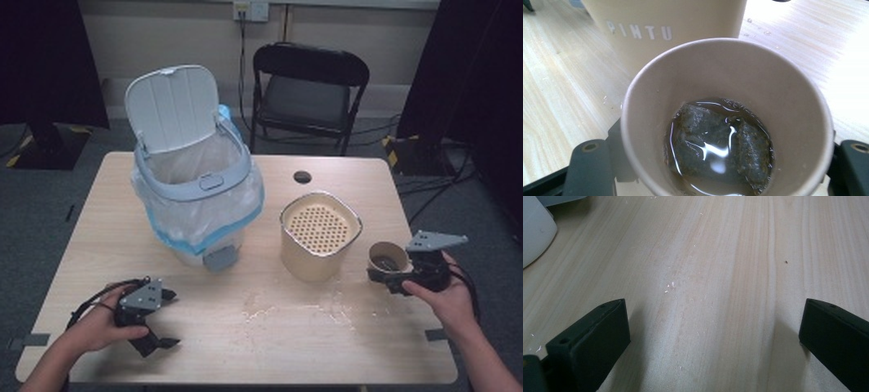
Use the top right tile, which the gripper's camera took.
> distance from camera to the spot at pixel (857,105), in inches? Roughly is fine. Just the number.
8
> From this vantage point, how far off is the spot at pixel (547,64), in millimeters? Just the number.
247
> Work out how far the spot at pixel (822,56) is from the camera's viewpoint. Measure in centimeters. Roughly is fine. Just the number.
24
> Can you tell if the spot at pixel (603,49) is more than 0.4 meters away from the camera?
No.
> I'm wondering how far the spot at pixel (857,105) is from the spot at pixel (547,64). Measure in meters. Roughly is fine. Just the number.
0.39
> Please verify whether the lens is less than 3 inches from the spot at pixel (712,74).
No.
